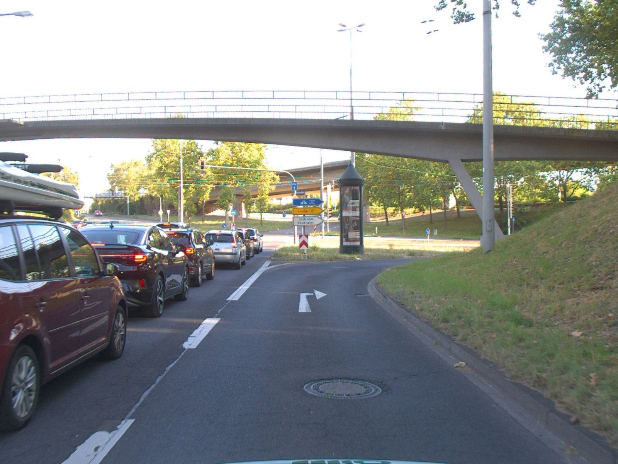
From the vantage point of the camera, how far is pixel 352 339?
8.63m

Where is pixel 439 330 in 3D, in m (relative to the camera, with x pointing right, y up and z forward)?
(1.82, -1.31, 8.73)

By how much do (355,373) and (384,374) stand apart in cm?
30

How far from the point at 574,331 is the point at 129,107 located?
31.0 m

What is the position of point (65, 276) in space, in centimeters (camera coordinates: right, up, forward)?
(-222, -39, 568)

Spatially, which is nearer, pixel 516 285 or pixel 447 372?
pixel 447 372

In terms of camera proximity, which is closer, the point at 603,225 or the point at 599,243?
the point at 599,243

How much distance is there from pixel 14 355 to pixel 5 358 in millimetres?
118

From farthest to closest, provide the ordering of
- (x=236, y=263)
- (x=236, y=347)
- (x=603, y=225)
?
(x=236, y=263) > (x=603, y=225) > (x=236, y=347)

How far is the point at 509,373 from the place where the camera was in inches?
236

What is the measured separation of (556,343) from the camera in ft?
21.8

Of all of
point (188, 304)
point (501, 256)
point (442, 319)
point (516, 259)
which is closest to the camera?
point (442, 319)

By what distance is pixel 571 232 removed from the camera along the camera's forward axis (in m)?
15.4

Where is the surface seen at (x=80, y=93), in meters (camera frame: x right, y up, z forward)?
(-11.56, 6.65, 31.49)

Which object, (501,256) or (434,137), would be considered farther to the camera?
(434,137)

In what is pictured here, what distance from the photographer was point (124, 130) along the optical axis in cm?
3224

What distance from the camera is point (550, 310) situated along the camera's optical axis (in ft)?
31.7

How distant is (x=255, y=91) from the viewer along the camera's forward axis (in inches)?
1147

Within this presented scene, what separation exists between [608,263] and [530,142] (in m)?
16.5

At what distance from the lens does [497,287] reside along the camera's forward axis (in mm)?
12970

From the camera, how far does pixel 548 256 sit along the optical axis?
45.5 ft

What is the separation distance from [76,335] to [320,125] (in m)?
24.2

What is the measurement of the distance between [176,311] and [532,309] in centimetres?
610
